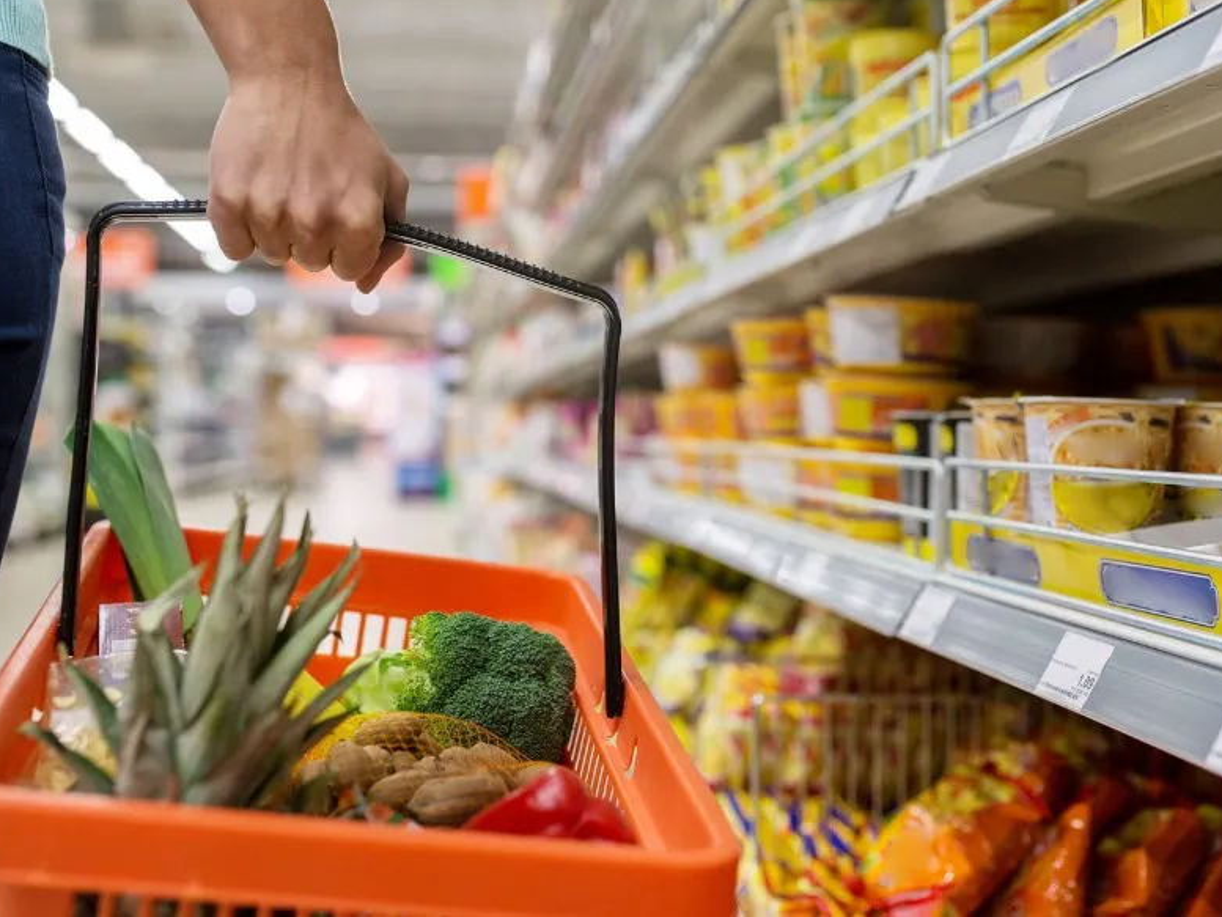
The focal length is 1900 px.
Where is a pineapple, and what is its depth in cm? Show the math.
Position in the image: (217, 684)
Endpoints: (123, 795), (356, 546)
Apparent span = √((356 − 123)² + (795 − 546)²) = 341 px
True span ≈ 17.2 cm
Depth = focal length × true span ÷ apparent span = 1900 × 17.2 ÷ 341 = 95.8 cm
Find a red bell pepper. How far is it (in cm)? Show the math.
Position in the image: (554, 812)
Endpoints: (469, 818), (625, 820)
Apparent span = √((625 − 469)² + (820 − 818)²) = 156 px
True span ≈ 8.1 cm
Depth = focal length × true span ÷ apparent span = 1900 × 8.1 ÷ 156 = 98.7 cm
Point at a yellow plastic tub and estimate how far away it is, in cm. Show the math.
Position in the image: (900, 334)
Endpoints: (829, 331), (972, 337)
Apparent span = √((972 − 829)² + (337 − 331)²) = 143 px
True span ≈ 13.9 cm
Depth = focal length × true span ÷ apparent span = 1900 × 13.9 ÷ 143 = 184.7 cm
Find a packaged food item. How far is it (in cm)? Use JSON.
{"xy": [1218, 343], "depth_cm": 162.0}
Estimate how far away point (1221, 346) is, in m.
1.621
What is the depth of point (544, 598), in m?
1.478
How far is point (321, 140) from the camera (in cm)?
109.7
